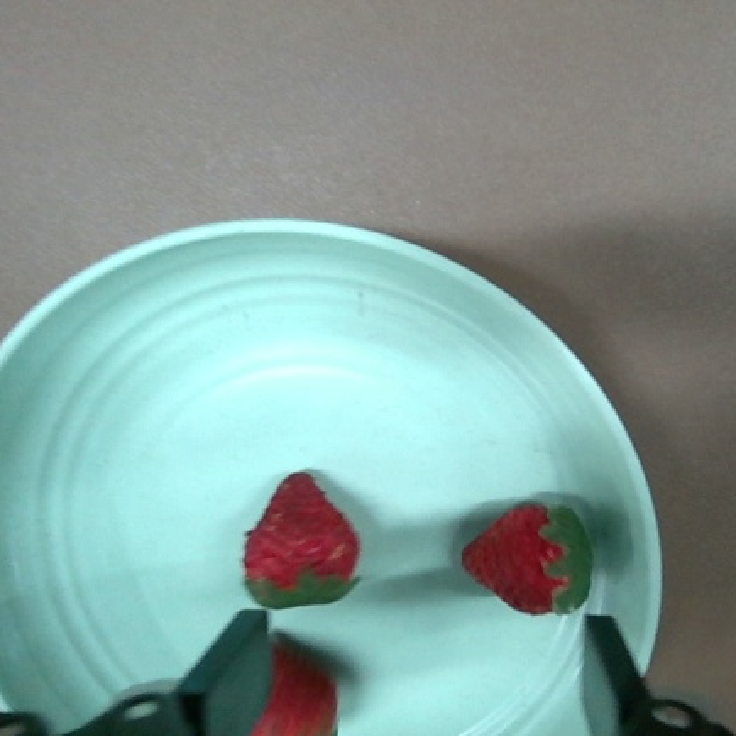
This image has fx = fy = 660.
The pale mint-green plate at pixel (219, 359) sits 18.6 cm from the camera.
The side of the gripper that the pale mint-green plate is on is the left.
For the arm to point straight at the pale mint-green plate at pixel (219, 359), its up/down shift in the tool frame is 7.5 cm up.
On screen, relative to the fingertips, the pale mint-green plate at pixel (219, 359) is higher.
